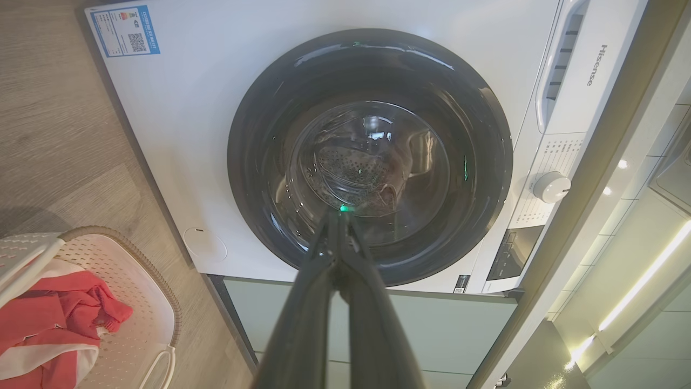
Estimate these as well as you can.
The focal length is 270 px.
### What is the depth value of the point at (528, 214)?
A) 47 centimeters
B) 81 centimeters
C) 28 centimeters
A

### What is the depth value of the point at (593, 133)?
A) 71 centimeters
B) 39 centimeters
C) 130 centimeters
B

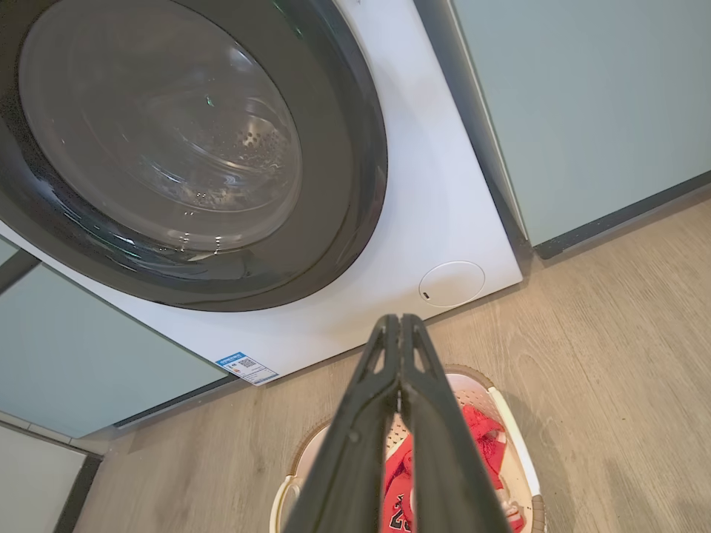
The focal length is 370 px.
### What is the depth value of the point at (183, 465)?
A) 13 centimeters
B) 86 centimeters
C) 24 centimeters
D) 45 centimeters
B

### What is the depth value of the point at (598, 406)?
A) 25 centimeters
B) 46 centimeters
C) 14 centimeters
B

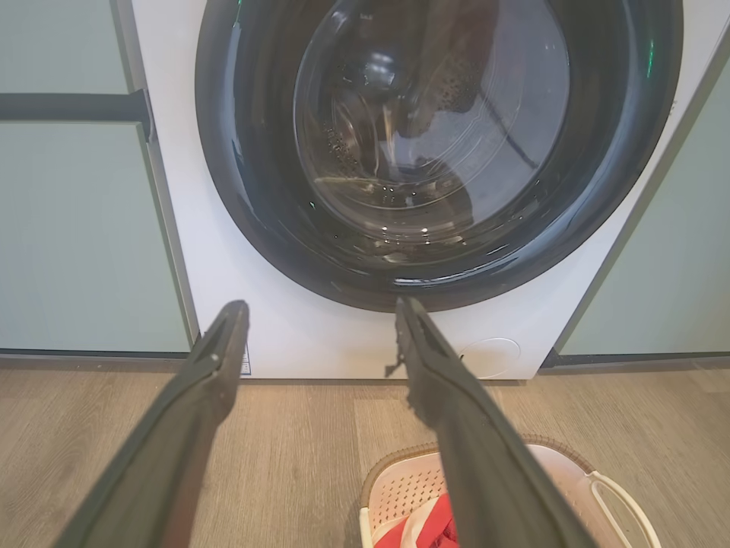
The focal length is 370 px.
### What is the depth value of the point at (528, 154)?
A) 90 centimeters
B) 45 centimeters
B

### What is the depth value of the point at (296, 442)?
A) 61 centimeters
B) 334 centimeters
C) 107 centimeters
D) 189 centimeters
A

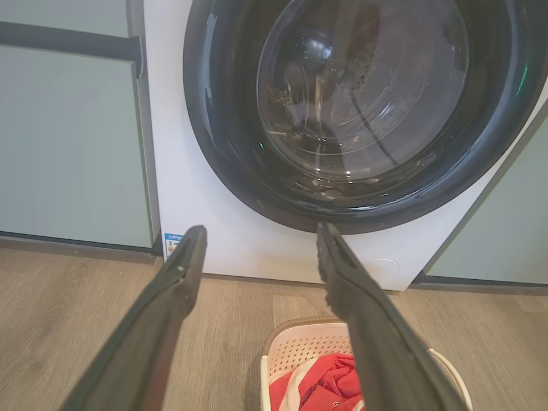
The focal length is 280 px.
### What is the depth value of the point at (236, 174)?
A) 25 centimeters
B) 45 centimeters
C) 82 centimeters
D) 150 centimeters
B

### What is the depth value of the point at (56, 42)?
A) 72 centimeters
B) 35 centimeters
C) 304 centimeters
D) 148 centimeters
B

